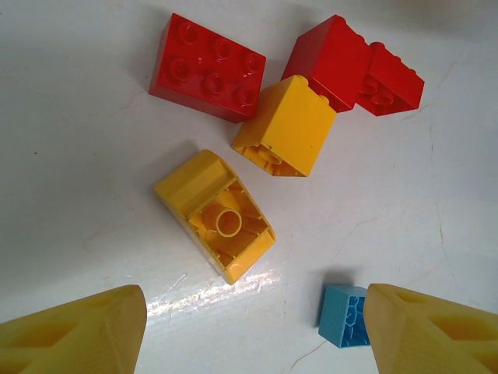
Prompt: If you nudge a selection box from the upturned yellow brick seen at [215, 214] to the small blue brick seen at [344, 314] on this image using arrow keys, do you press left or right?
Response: right

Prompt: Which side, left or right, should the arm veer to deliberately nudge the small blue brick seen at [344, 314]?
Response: right

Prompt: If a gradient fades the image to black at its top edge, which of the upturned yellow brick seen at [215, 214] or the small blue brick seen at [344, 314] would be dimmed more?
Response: the upturned yellow brick

